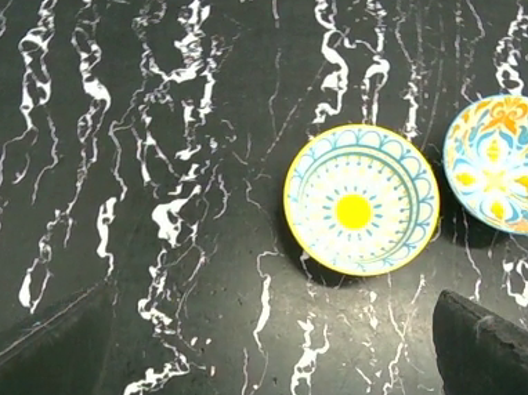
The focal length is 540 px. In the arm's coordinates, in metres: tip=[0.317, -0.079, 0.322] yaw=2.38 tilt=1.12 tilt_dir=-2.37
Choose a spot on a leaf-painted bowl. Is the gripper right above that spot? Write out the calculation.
Leaf-painted bowl: pixel (360, 184)
Spot straight below the gripper: (249, 343)
Gap right in the picture ≈ 0.093 m
Gap up in the picture ≈ 0.136 m
Picture right, in the arm's axes = (cos(yaw), sin(yaw)) = (cos(2.38), sin(2.38)) = (-0.724, 0.690)
Picture up, in the arm's axes = (-sin(yaw), cos(yaw)) = (-0.690, -0.724)
Move = gap right * picture right + gap up * picture up = 0.093 * (-0.724, 0.690) + 0.136 * (-0.690, -0.724) = (-0.161, -0.034) m
New position = tip + move = (0.317, -0.079) + (-0.161, -0.034) = (0.156, -0.113) m
Length of the move = sqrt((-0.161)^2 + (-0.034)^2) = 0.165 m
Lined up (within 0.02 m)? 0.165 >= 0.02, so no
